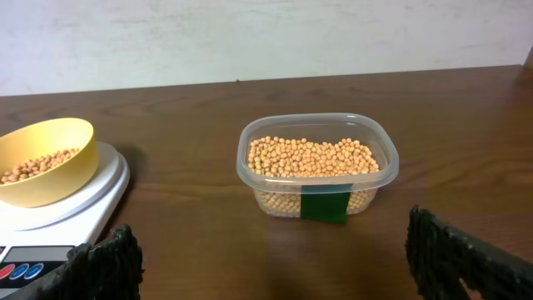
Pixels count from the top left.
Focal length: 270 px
the pale yellow bowl at 56,134 horizontal offset from tool tip - left by 26.3 cm
forward distance from the jaw tips along the gripper's pointing direction to the scale at 43,230 - 14.3 cm
TCP lateral offset to the scale at 43,230 - left by 22.8 cm
